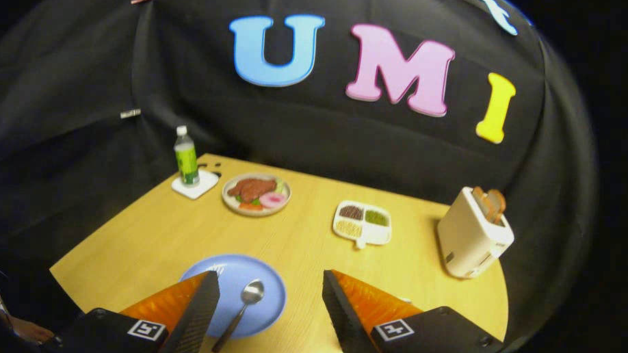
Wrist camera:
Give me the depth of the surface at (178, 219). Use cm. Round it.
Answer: 50 cm
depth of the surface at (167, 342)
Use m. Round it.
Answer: 0.05 m
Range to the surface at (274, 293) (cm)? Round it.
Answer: 34 cm
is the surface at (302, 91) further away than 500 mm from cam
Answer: yes
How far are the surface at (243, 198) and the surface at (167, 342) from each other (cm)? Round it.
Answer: 57 cm
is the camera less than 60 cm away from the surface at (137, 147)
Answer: no
